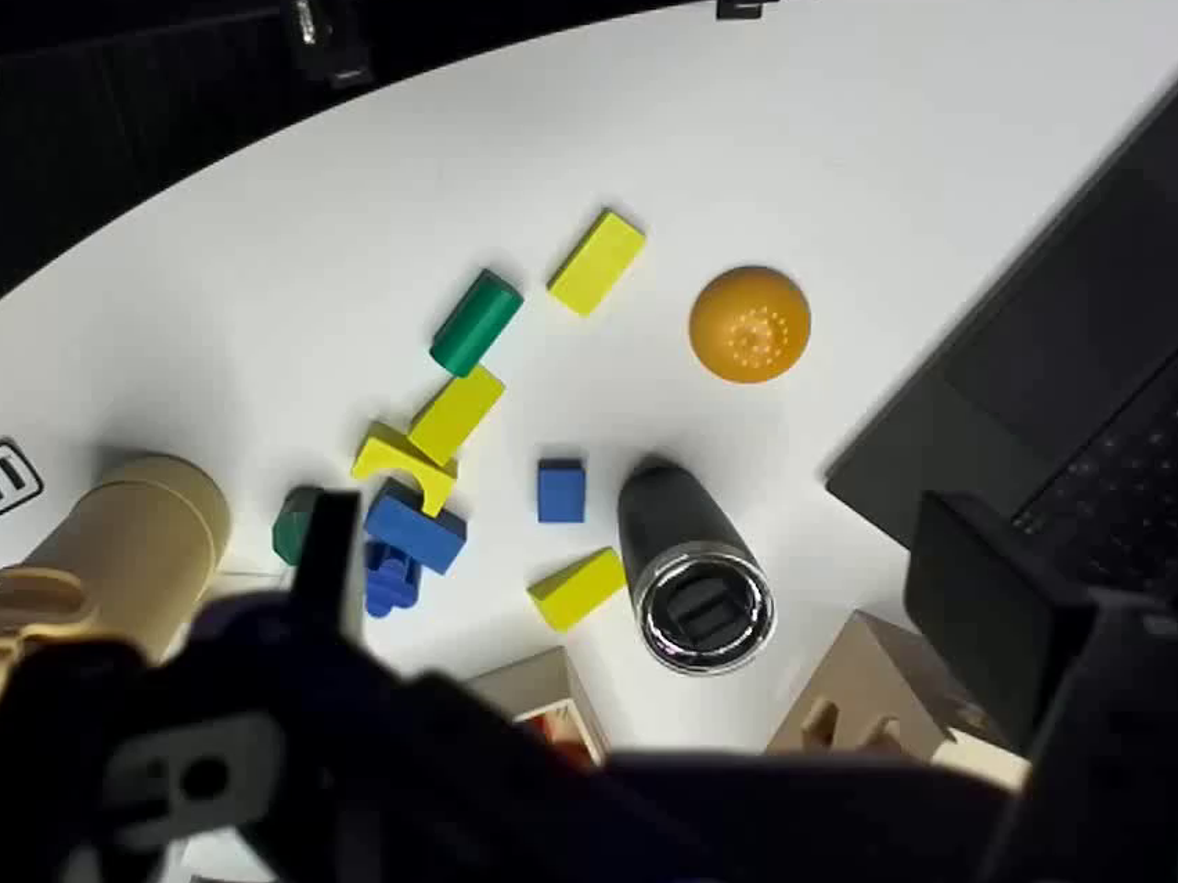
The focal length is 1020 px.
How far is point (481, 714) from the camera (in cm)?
9.4
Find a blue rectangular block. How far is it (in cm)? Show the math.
Location: (425, 534)
Edge pixels: (374, 503), (458, 551)
Apparent size = √((458 - 374)² + (551 - 503)²) = 97 px
Actual size ≈ 6.2 cm
Depth = focal length · actual size / apparent size = 1020 · 6.2 / 97 = 65.2 cm
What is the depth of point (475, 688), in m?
0.690
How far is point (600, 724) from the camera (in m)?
0.705
